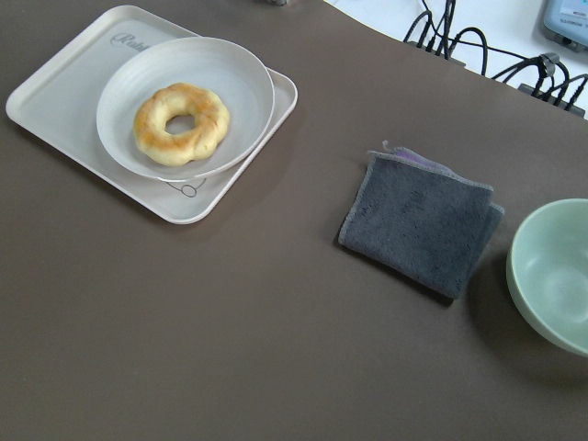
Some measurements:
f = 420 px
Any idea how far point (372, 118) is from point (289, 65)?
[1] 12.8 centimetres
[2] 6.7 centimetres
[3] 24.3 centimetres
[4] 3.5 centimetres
[1]
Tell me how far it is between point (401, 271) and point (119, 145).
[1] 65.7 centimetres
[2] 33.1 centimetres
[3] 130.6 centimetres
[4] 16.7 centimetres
[2]
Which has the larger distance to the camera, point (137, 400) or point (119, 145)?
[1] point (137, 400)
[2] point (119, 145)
[2]
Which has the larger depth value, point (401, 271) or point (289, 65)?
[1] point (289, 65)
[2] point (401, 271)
[1]
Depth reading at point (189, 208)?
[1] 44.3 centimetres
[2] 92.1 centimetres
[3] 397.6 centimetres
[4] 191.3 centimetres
[1]
